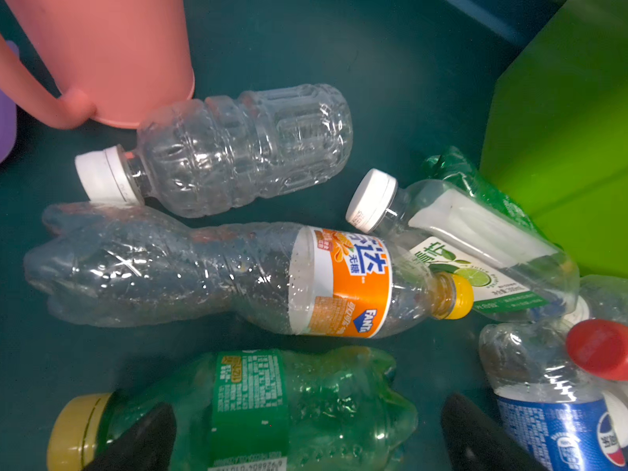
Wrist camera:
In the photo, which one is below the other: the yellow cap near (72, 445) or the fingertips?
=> The yellow cap near (72, 445).
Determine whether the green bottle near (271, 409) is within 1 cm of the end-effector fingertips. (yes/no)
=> No.
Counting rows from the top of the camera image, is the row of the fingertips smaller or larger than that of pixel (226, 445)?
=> Smaller.
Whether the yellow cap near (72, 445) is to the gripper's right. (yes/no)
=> No.
